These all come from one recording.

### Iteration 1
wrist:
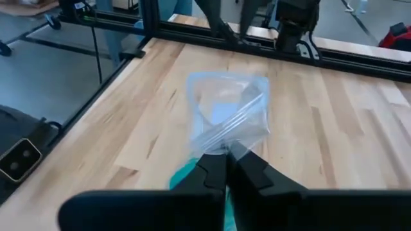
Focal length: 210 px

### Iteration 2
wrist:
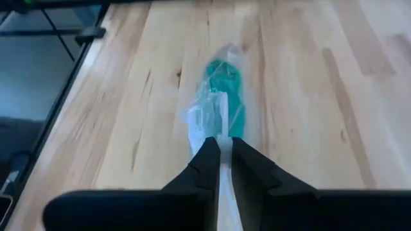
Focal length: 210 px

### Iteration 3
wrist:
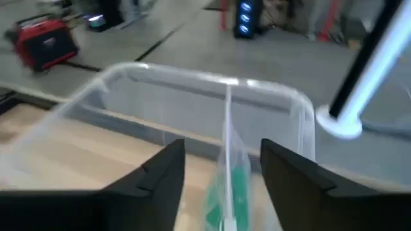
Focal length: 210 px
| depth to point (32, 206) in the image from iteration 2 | 248 millimetres |
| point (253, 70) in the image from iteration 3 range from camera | 1902 millimetres |
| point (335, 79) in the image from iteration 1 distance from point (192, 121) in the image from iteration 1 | 368 millimetres |
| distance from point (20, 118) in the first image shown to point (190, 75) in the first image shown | 297 millimetres |
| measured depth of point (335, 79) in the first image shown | 492 millimetres |
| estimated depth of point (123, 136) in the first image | 330 millimetres |
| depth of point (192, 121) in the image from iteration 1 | 365 millimetres |
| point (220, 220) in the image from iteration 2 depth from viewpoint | 219 millimetres |
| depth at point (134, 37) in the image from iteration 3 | 2611 millimetres |
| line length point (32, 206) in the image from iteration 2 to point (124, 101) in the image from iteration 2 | 170 millimetres |
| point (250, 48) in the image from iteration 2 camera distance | 340 millimetres |
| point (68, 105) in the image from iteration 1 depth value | 1419 millimetres |
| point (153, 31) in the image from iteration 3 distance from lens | 2723 millimetres |
